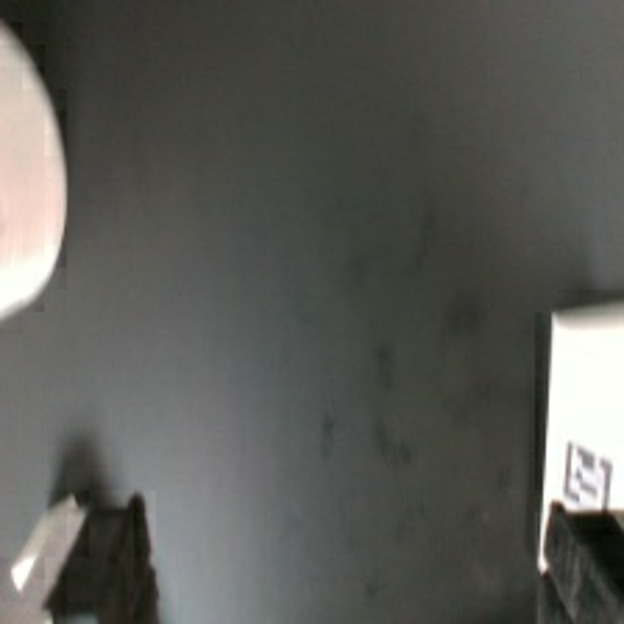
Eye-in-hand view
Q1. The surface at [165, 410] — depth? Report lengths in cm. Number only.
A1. 24.6

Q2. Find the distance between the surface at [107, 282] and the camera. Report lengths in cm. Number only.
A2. 23.3

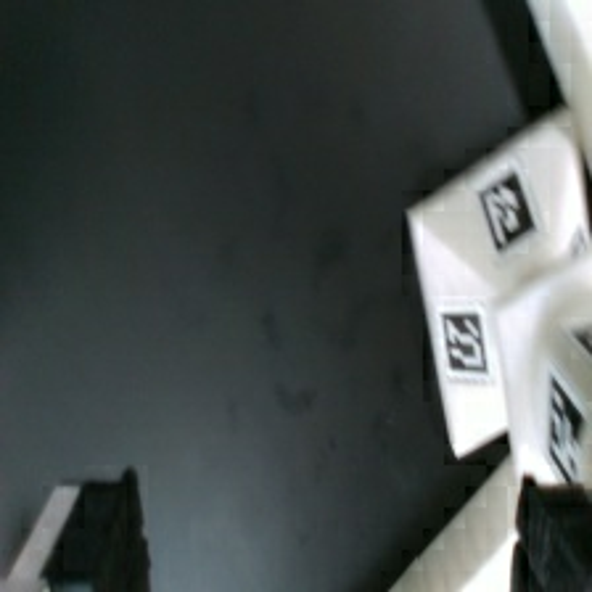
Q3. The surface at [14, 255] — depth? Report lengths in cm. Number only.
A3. 23.0

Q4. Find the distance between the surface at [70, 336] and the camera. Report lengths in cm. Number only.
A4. 23.9

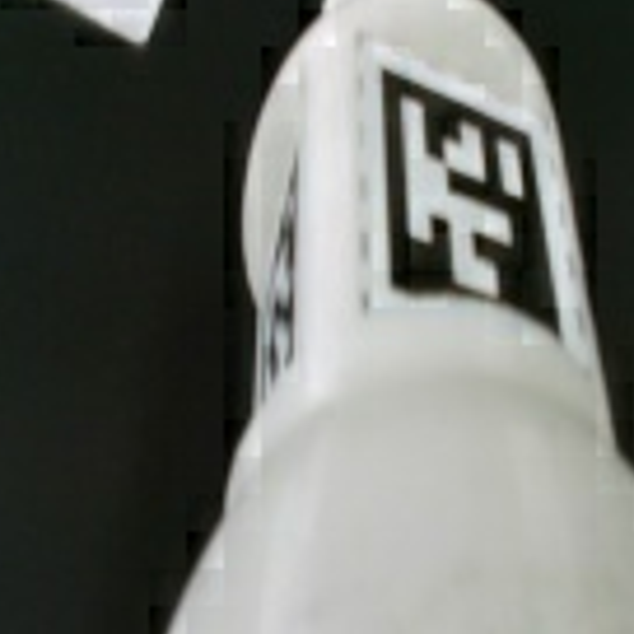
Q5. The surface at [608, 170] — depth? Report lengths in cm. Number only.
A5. 14.1

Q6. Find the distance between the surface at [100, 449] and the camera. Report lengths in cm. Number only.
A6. 11.9

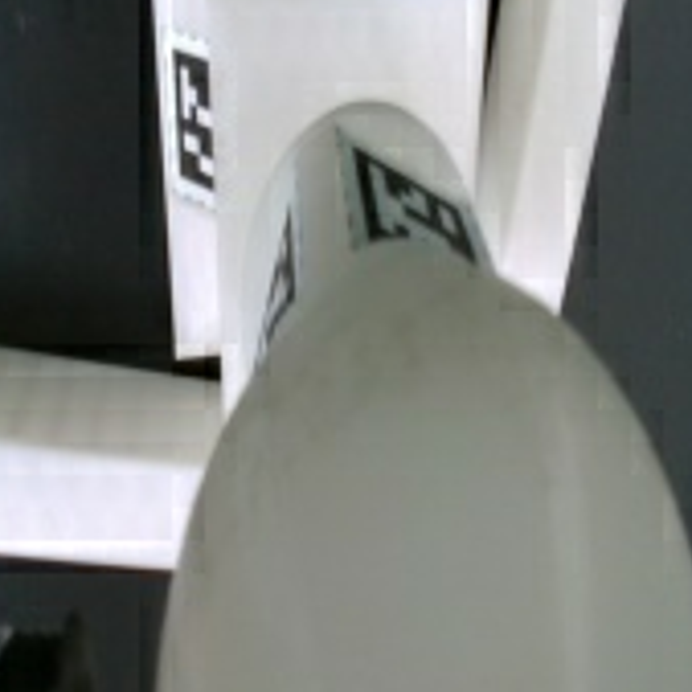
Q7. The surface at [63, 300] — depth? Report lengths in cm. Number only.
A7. 19.4

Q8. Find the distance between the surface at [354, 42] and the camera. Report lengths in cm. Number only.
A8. 11.9

